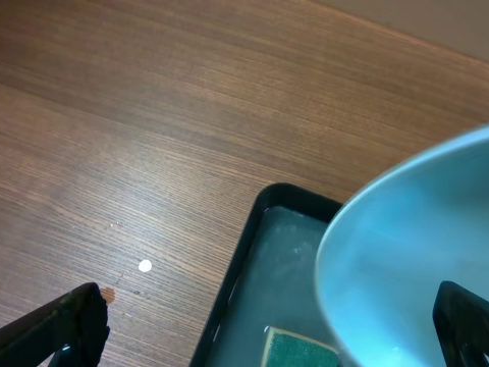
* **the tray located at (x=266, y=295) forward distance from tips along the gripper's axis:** 5.8in
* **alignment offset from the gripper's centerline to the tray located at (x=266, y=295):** left: 0.1in, then down: 5.7in
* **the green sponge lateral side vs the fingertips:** right
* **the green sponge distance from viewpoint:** 10.7in
